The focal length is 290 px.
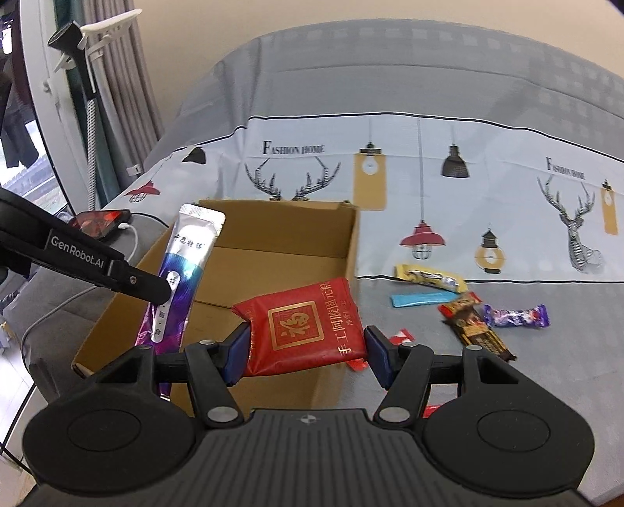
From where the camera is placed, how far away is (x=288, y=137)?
1.831 feet

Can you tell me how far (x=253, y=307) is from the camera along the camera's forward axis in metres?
0.153

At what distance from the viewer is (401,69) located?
1.620 feet

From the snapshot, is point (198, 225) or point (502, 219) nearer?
point (198, 225)

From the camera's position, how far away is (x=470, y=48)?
0.440m

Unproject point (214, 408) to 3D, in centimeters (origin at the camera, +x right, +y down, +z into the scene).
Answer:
(-2.2, 3.4, 5.9)

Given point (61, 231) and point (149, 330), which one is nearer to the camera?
point (61, 231)

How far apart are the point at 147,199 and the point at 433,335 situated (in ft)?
1.700

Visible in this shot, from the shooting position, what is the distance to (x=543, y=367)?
0.300 metres

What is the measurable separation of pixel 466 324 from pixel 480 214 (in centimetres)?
22.2

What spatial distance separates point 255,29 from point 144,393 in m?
0.926

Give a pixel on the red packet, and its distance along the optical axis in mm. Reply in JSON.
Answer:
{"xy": [304, 328], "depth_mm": 142}

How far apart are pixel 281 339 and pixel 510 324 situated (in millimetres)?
393

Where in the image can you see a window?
[23, 129]

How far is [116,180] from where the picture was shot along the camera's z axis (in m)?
0.785

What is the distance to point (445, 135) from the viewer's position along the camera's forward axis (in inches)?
19.20

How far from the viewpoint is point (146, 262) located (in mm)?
373

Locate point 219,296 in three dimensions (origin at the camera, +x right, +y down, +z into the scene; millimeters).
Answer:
(-143, 55, 444)

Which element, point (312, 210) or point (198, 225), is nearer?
point (198, 225)
